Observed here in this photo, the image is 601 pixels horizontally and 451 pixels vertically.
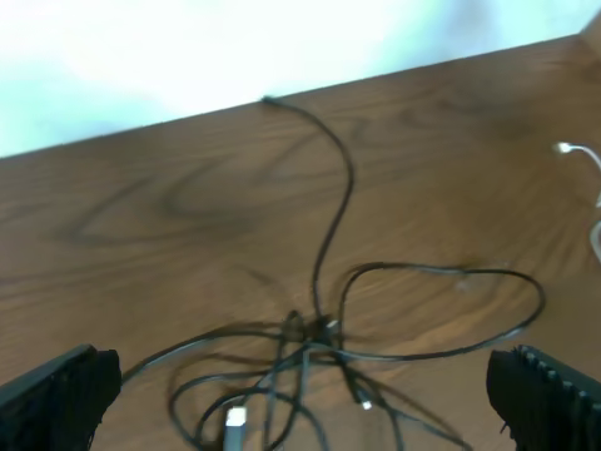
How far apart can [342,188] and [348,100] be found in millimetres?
141

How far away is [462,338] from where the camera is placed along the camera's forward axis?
423 millimetres

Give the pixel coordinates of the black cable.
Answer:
(337, 223)

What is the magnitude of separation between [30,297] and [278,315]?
0.721 ft

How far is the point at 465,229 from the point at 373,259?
0.13 meters

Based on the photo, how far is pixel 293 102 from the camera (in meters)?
0.52

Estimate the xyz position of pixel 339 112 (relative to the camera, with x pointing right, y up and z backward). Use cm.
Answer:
(5.1, 14.8, -53.1)

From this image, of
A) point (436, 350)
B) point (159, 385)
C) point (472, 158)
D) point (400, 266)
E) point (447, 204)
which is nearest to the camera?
point (159, 385)

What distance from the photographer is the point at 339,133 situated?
0.51m

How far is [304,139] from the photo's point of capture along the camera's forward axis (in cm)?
49.8

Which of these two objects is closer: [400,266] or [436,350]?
[436,350]

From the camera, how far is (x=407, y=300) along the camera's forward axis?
43.0 centimetres

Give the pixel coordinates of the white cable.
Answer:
(597, 239)

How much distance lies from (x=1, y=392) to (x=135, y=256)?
1.126ft

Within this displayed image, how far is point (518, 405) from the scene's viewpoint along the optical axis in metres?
0.09

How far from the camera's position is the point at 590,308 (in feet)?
1.55

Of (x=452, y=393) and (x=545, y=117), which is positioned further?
(x=545, y=117)

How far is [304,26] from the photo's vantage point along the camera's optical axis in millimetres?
439

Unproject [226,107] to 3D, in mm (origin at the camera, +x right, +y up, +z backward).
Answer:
(-90, 143, -493)
